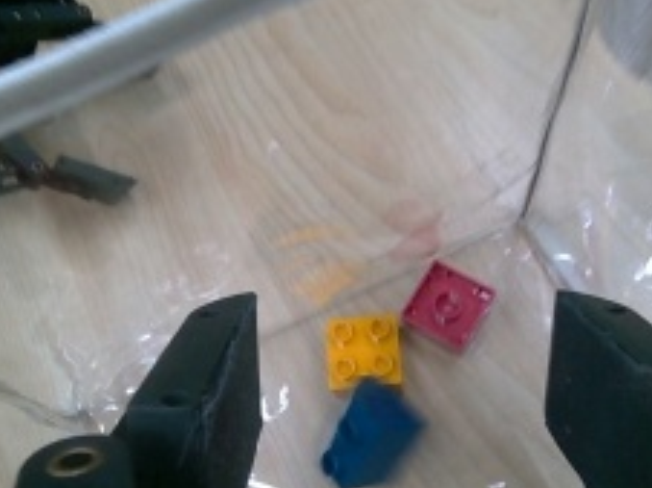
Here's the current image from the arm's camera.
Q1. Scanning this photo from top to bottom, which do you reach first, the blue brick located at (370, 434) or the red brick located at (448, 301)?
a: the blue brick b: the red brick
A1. b: the red brick

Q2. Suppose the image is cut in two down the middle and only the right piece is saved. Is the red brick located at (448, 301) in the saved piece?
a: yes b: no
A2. a: yes

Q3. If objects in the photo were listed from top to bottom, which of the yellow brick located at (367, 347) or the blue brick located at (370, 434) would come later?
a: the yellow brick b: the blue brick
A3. b: the blue brick

